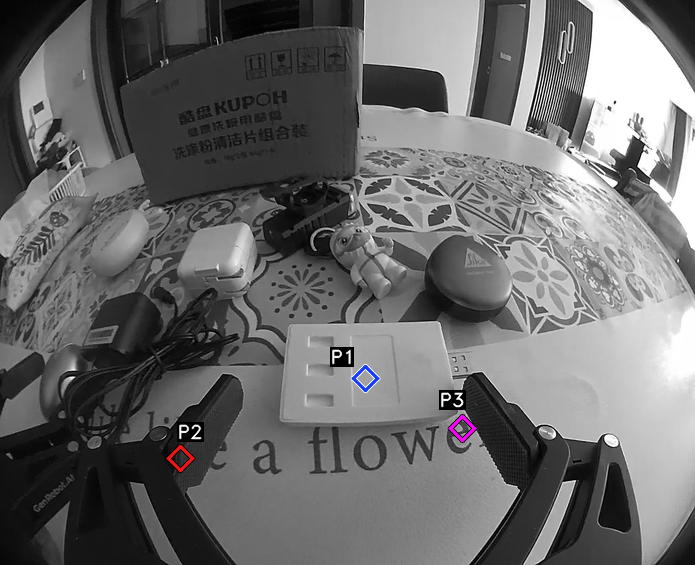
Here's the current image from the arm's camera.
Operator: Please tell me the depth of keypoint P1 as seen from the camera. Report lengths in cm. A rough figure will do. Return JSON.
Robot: {"value_cm": 11}
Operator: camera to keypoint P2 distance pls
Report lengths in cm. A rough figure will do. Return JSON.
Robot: {"value_cm": 5}
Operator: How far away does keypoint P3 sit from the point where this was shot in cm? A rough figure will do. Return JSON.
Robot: {"value_cm": 11}
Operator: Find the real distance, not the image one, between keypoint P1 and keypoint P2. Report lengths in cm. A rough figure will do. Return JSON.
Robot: {"value_cm": 8}
